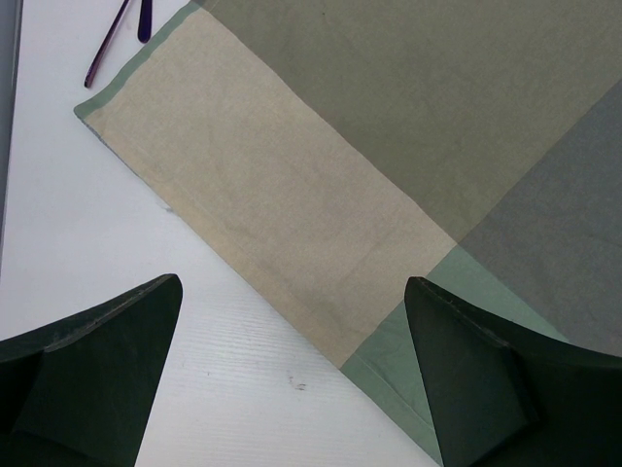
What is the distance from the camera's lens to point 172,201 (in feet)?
1.119

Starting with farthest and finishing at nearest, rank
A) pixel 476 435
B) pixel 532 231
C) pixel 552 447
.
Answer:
pixel 532 231
pixel 476 435
pixel 552 447

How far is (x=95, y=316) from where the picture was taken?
0.097 metres

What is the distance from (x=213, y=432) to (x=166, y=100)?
0.304m

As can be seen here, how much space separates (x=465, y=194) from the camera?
0.336 m

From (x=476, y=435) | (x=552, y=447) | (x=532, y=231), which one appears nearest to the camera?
(x=552, y=447)

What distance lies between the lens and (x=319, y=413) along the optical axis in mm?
341

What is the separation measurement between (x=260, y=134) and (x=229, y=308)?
15.9 cm

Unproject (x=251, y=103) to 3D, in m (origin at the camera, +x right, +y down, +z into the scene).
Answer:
(-0.050, -0.122, 0.340)

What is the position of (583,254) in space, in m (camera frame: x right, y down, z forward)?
(0.246, 0.013, 0.333)

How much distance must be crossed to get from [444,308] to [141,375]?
0.092 m

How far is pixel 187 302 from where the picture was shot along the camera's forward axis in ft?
1.127

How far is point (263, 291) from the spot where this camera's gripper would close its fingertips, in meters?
0.195

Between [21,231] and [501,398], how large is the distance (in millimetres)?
410

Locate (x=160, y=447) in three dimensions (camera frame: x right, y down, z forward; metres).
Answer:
(-0.135, 0.191, 0.346)

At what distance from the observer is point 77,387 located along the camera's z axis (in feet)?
0.273

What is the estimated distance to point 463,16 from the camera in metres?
0.336

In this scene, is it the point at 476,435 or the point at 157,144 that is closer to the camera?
the point at 476,435

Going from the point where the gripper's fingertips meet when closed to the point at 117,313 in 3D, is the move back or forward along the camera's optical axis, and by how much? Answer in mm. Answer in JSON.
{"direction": "back", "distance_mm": 49}

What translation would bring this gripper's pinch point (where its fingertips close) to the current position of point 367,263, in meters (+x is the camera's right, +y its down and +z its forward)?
(0.059, 0.004, 0.188)

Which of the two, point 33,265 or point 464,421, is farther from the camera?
point 33,265

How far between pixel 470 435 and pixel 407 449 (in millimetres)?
291

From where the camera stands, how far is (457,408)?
99 mm

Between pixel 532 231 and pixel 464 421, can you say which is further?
pixel 532 231

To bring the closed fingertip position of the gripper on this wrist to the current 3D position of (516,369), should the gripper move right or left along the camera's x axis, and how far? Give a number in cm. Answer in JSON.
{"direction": "right", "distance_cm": 4.5}

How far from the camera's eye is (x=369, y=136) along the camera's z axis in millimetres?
338

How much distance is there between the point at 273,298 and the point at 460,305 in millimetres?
246
